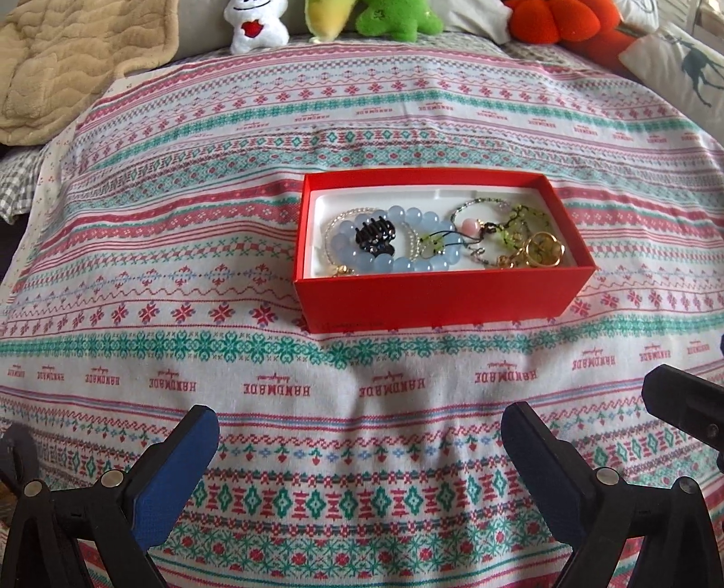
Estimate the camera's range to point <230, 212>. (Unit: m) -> 0.256 meters.
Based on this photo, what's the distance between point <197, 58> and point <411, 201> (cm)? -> 66.6 centimeters.
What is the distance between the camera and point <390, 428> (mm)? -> 184 millimeters.
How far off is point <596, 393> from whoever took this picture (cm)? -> 17.9 centimeters.
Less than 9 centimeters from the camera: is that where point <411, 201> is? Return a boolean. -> False
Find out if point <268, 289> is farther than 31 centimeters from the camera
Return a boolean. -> False
